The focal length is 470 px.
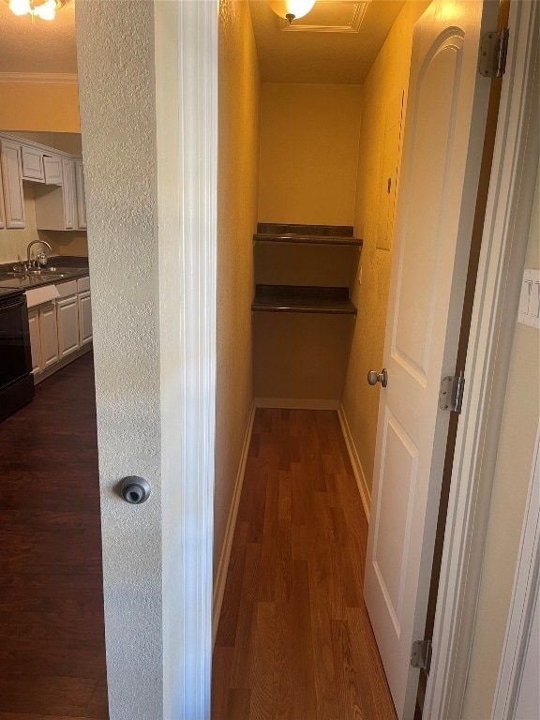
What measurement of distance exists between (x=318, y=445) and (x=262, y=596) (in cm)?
155

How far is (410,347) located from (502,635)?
0.78 meters

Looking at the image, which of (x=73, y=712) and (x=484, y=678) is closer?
(x=484, y=678)

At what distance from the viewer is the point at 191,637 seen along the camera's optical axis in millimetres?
1095

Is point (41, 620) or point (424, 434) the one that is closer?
point (424, 434)

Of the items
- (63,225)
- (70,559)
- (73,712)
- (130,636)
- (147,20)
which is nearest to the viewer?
(147,20)

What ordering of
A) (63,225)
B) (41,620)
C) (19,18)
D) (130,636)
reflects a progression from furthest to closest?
1. (63,225)
2. (19,18)
3. (41,620)
4. (130,636)

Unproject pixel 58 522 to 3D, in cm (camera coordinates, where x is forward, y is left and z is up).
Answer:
(237, 106, -82)

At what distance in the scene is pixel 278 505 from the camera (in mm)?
2619

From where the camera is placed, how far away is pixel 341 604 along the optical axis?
192 cm

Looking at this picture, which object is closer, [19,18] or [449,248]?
[449,248]

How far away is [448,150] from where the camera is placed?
1212mm

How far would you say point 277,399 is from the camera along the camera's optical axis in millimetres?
4098

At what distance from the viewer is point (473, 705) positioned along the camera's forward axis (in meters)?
1.12

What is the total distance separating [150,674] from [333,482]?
80.9 inches

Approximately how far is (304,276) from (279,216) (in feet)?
1.69

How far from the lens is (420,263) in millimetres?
1400

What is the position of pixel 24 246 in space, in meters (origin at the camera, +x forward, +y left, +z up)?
(5.40, 2.81, 1.30)

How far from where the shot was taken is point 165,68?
761 mm

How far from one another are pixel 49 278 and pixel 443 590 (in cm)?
444

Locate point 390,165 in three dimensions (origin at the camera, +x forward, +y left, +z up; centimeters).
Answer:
(241, -62, 99)

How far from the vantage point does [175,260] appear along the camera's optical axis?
2.84 ft

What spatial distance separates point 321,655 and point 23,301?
11.3 ft
